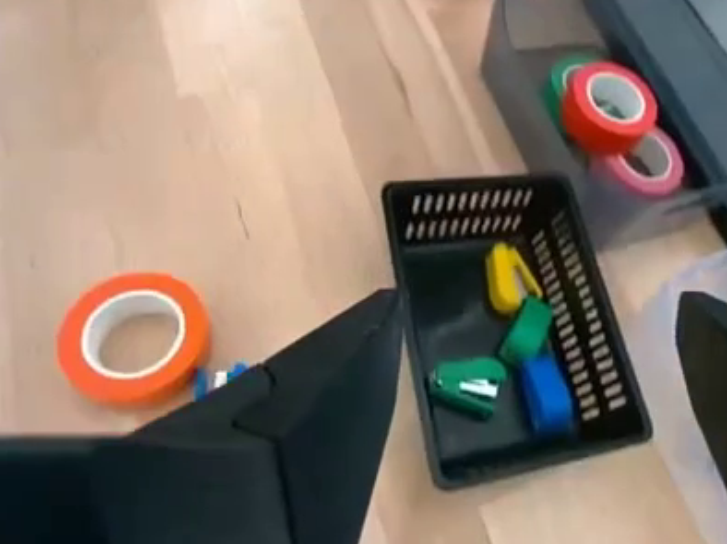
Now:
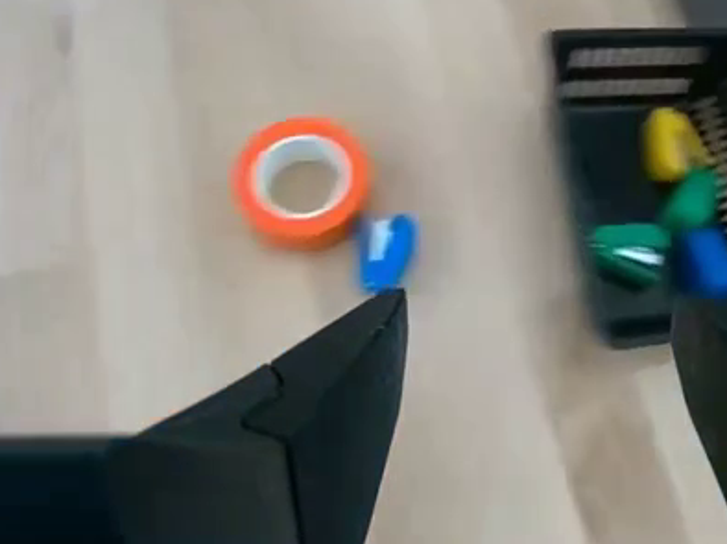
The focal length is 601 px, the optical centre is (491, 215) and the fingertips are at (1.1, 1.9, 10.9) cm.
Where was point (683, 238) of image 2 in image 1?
[522, 368]
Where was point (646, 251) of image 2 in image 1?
[483, 384]
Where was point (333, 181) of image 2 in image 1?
[168, 335]
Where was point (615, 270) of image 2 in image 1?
[458, 403]
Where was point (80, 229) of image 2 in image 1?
out of view
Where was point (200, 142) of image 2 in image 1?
[24, 303]
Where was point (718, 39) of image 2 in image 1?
[543, 185]
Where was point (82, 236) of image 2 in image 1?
out of view
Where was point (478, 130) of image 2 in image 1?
[323, 274]
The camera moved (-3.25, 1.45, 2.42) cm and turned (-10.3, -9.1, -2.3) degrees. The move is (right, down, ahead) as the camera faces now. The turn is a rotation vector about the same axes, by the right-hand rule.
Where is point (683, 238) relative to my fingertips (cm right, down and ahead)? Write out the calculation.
Same point in image 1: (522, 368)
Lens distortion: small
With the camera's turn undone = (522, 368) rotated by (10.3, 9.1, 2.3) degrees = (613, 262)
Disparity in x = 613 - 683 = -70 px
Pixels from centre = 613 - 491 = 122 px
Depth = (focal length * move right - pixels from centre * move ahead) / disparity = (601 * (-3.25) - 122 * 2.42) / (-70) = (-1953.25 - 295.24) / (-70) = -2248.49 / (-70) = 32.1 cm
Right of the camera = (x - centre x) * depth / focal length = (683 - 491) * 32.1 / 601 = 10.3 cm
Down from the camera = (y - centre y) * depth / focal length = (238 - 215) * 32.1 / 601 = 1.2 cm
Offset = (right, down, depth) - fingertips = (10.3, 1.2, 32.1) - (1.1, 1.9, 10.9) = (9.2, -0.7, 21.2) cm
Would the fingertips close on that exact spot? no
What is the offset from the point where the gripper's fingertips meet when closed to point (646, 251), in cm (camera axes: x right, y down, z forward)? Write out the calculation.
Same point in image 1: (483, 384)
Lens distortion: small
With the camera's turn undone = (483, 384) rotated by (10.3, 9.1, 2.3) degrees = (573, 274)
Disparity in x = 573 - 646 = -73 px
Pixels from centre = 573 - 491 = 82 px
Depth = (focal length * move right - pixels from centre * move ahead) / disparity = (601 * (-3.25) - 82 * 2.42) / (-73) = (-1953.25 - 198.44) / (-73) = -2151.69 / (-73) = 29.5 cm
Right of the camera = (x - centre x) * depth / focal length = (646 - 491) * 29.5 / 601 = 7.6 cm
Down from the camera = (y - centre y) * depth / focal length = (251 - 215) * 29.5 / 601 = 1.8 cm
Offset = (right, down, depth) - fingertips = (7.6, 1.8, 29.5) - (1.1, 1.9, 10.9) = (6.5, -0.1, 18.6) cm
Would the fingertips close on that exact spot? no
